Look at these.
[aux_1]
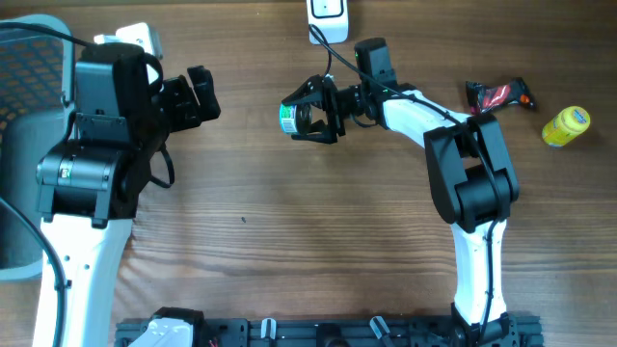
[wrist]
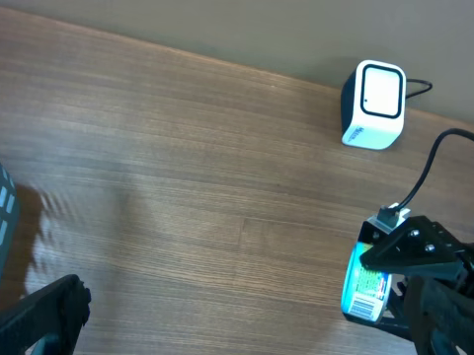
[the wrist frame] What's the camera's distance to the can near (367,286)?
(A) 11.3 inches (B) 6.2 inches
(A)
